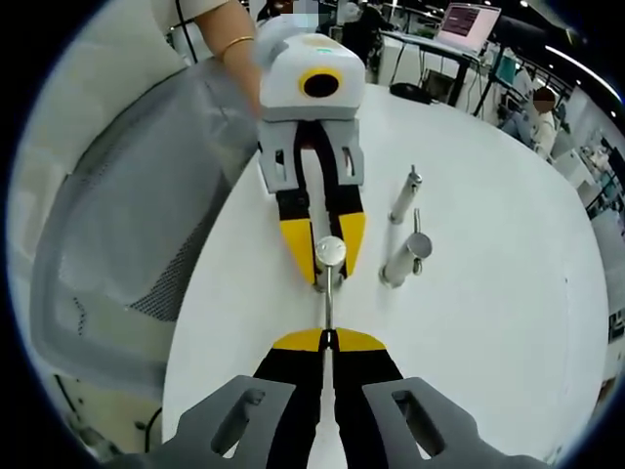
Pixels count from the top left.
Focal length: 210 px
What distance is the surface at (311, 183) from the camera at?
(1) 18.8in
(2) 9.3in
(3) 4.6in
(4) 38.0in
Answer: (2)
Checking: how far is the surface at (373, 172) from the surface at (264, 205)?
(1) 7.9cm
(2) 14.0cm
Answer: (2)
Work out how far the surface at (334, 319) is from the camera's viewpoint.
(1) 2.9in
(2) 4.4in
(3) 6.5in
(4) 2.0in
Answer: (3)
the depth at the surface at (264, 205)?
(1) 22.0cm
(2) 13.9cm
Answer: (1)
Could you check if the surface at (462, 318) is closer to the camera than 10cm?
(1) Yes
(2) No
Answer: (2)
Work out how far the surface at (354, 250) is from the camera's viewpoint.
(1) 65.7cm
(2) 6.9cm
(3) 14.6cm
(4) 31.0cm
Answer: (3)
